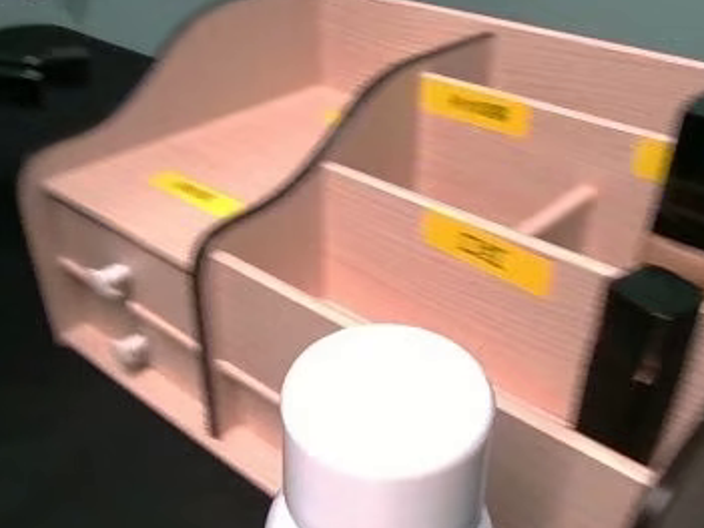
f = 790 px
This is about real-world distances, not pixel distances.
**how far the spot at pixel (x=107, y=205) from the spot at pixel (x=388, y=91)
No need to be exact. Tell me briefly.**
approx 12 cm

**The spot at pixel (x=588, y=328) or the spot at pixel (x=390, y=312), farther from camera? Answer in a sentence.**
The spot at pixel (x=390, y=312) is the more distant one.

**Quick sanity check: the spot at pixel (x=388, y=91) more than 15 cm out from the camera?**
Yep

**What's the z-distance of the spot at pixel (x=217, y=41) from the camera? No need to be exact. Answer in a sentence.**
The spot at pixel (x=217, y=41) sits about 38 cm away.

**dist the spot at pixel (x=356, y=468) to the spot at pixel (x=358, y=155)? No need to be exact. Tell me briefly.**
Just about 22 cm.

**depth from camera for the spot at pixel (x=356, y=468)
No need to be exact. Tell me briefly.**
Depth: 11 cm.

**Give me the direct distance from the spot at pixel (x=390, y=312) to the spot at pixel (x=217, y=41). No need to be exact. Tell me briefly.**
Around 17 cm.

